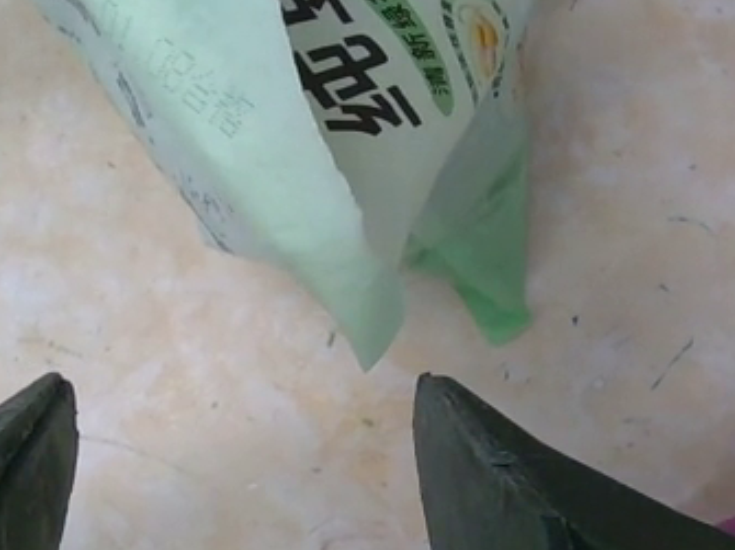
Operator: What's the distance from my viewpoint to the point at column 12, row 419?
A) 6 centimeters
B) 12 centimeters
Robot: B
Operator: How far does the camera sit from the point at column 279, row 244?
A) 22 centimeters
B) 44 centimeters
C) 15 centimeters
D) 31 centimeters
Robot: C
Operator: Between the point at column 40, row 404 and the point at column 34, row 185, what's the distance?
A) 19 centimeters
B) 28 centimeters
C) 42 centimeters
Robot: B
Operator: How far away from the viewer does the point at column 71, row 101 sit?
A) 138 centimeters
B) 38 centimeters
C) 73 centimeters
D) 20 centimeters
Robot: B
